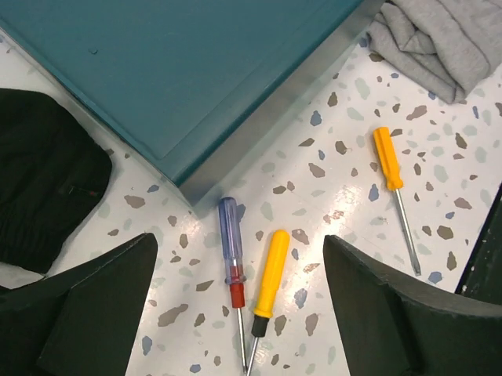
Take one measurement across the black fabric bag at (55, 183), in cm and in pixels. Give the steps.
Actual span ≈ 14.7 cm
Edges: (55, 101), (55, 258)
Apparent span = 258 - 101 = 157 px
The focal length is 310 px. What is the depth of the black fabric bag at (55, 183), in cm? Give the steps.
Distance from the camera = focal length × actual span / apparent span = 310 × 14.7 / 157 = 29.0 cm
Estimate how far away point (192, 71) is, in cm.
17.1
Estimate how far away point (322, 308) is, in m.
0.300
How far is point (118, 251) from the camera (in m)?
0.115
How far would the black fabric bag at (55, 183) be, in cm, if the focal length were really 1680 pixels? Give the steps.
Distance from the camera = focal length × actual span / apparent span = 1680 × 14.7 / 157 = 157.3 cm
